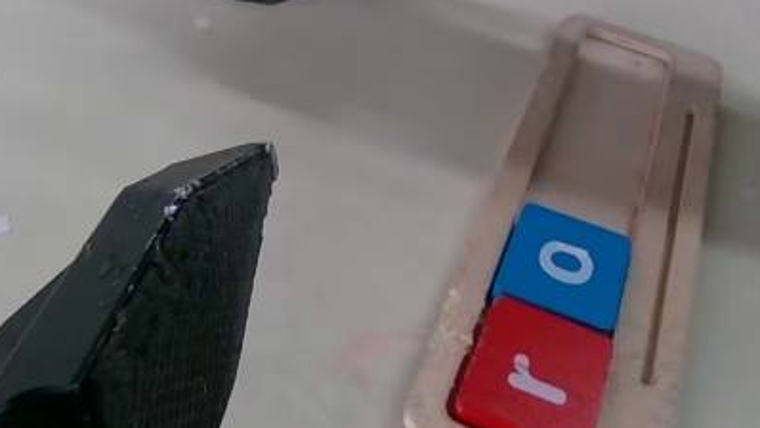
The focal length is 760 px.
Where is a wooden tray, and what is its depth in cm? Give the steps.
Position in the image: (610, 209)
Endpoints: (468, 227), (691, 302)
Apparent span = sqrt((691 - 468)^2 + (302 - 227)^2) = 235 px
Physical span ≈ 6.1 cm
Depth = focal length * physical span / apparent span = 760 * 6.1 / 235 = 19.7 cm
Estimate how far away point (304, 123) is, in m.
0.223
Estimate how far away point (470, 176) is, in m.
0.222
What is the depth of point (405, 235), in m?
0.203
